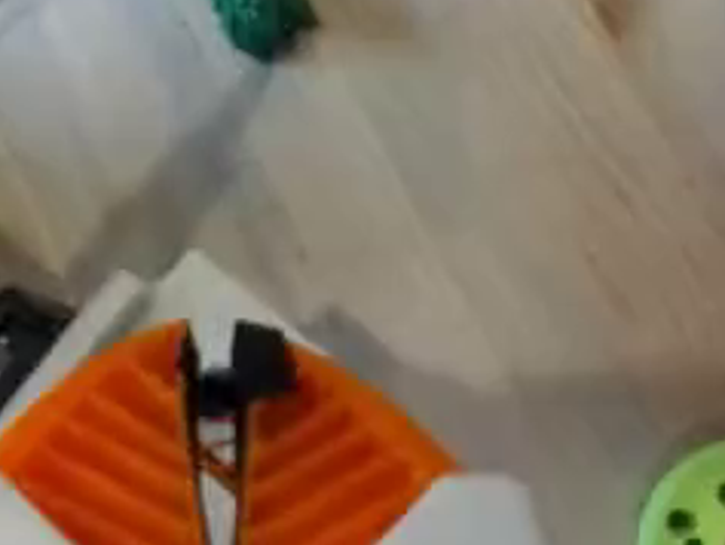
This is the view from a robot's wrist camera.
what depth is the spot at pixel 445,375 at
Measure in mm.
Estimated at 433 millimetres.

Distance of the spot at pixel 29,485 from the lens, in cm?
It's 15.2 centimetres away.

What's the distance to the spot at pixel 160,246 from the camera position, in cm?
Roughly 45.1 centimetres.

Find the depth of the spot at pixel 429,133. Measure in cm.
About 44.5 centimetres from the camera.

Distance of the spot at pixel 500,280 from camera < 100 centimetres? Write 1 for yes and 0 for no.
1

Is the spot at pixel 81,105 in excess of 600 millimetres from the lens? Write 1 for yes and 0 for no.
0

